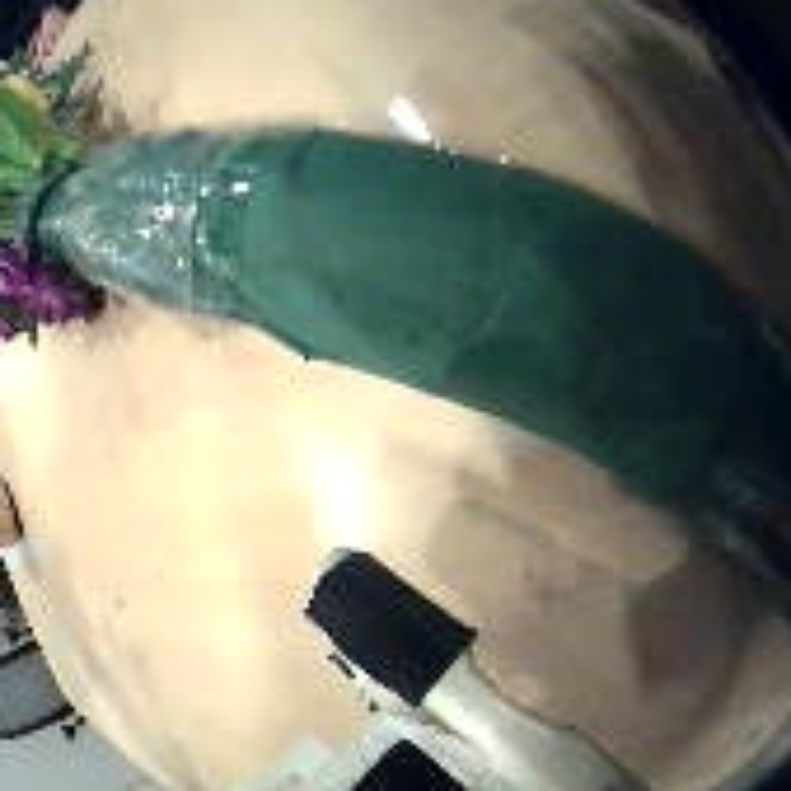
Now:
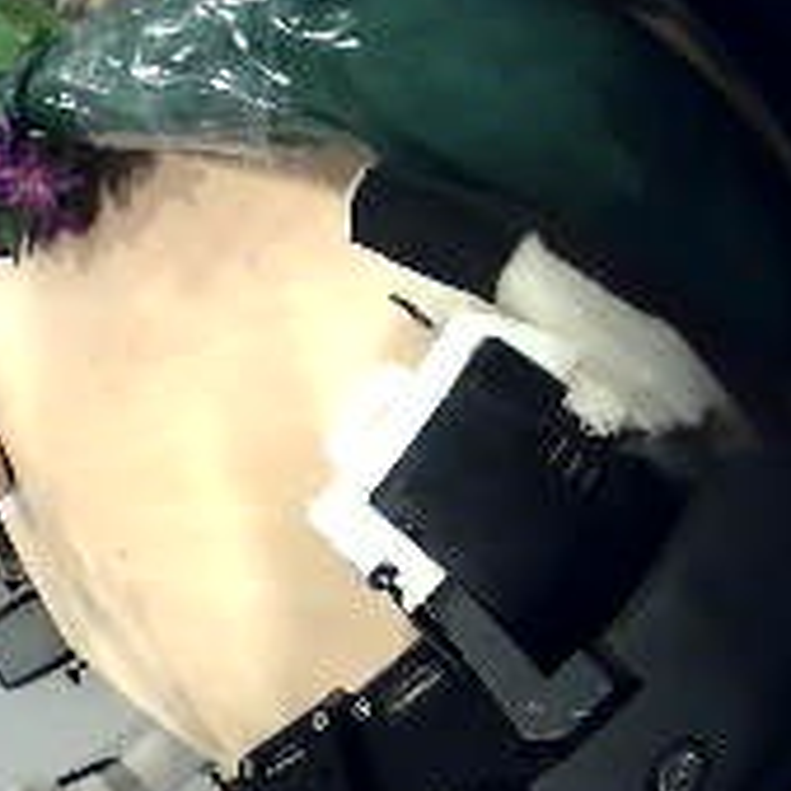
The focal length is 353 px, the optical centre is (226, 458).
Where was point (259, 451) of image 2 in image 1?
[253, 533]
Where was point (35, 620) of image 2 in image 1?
[33, 673]
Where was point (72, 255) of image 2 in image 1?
[82, 336]
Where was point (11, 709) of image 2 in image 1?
[5, 757]
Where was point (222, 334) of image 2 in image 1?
[219, 424]
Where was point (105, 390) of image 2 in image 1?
[112, 462]
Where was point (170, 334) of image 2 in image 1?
[173, 419]
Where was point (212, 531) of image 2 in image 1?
[209, 603]
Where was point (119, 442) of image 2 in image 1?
[124, 511]
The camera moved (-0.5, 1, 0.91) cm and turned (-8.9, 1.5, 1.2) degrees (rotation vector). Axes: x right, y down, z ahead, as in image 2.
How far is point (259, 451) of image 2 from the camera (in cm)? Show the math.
Match in image 1: (253, 533)
Lens distortion: small
Without the rotation = (253, 533) rotated by (8.9, -1.5, -1.2) degrees = (244, 477)
Shift in y = 477 - 451 = 26 px
Pixels from centre = 477 - 458 = 19 px
Depth = (focal length · move down - pixels from centre · move ahead) / shift = (353 · 1 - 19 · 0.91) / 26 = (353 - 17.29) / 26 = 335.71 / 26 = 12.9 cm
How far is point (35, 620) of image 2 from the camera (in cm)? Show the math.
Match in image 1: (33, 673)
Lens distortion: too large to triangulate
Depth ≈ 176.1 cm
